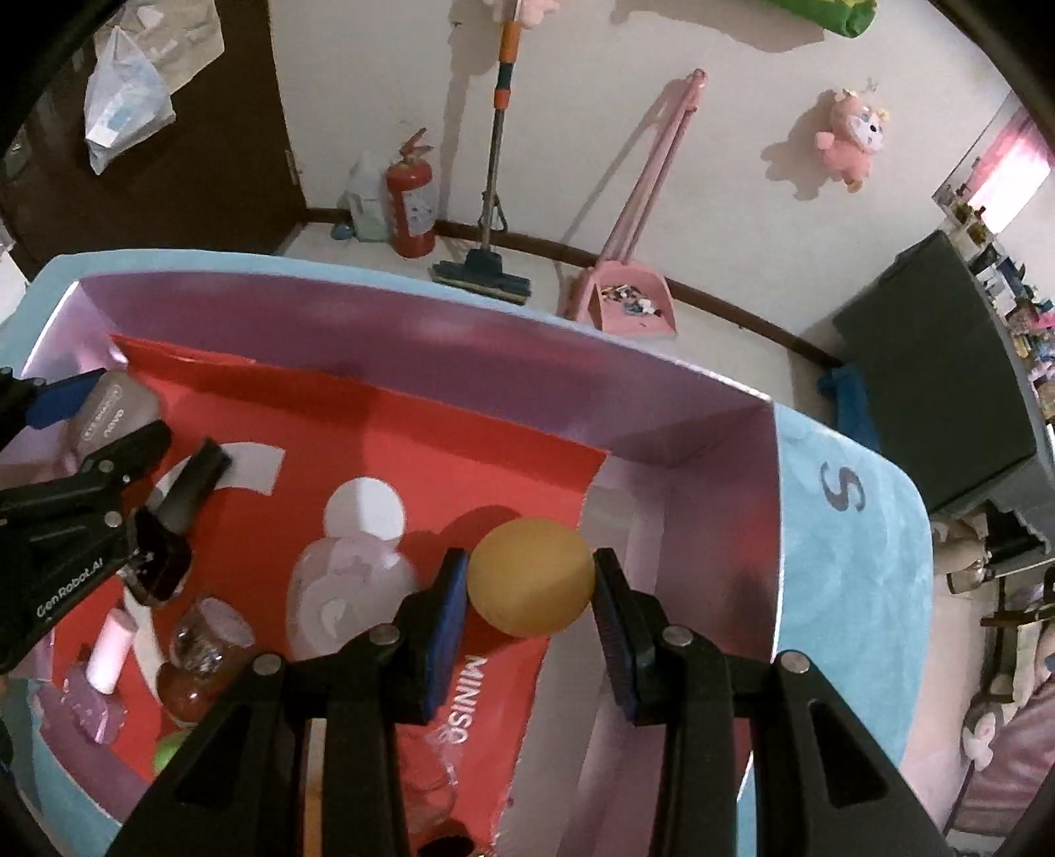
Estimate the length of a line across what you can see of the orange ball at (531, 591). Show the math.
Real span ≈ 3.5 cm
Edge pixels: (531, 517), (531, 636)
Apparent span = 636 − 517 = 119 px
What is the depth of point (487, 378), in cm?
12.3
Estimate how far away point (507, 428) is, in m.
0.129
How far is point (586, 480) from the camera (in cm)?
14.1
